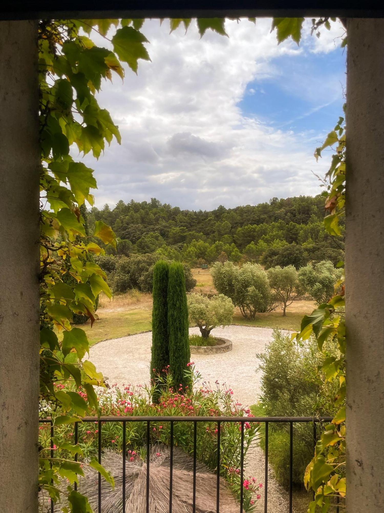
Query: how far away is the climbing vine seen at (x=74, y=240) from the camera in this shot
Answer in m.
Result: 1.805 m.
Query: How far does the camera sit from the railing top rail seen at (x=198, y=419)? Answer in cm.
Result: Approximately 216.5 cm.
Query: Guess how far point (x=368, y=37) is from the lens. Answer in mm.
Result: About 1677 mm.
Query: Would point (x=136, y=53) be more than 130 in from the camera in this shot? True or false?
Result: False.
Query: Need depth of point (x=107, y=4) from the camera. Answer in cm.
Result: It's roughly 156.7 cm from the lens.
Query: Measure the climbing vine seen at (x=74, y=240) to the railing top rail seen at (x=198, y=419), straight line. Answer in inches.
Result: About 43.3 in.
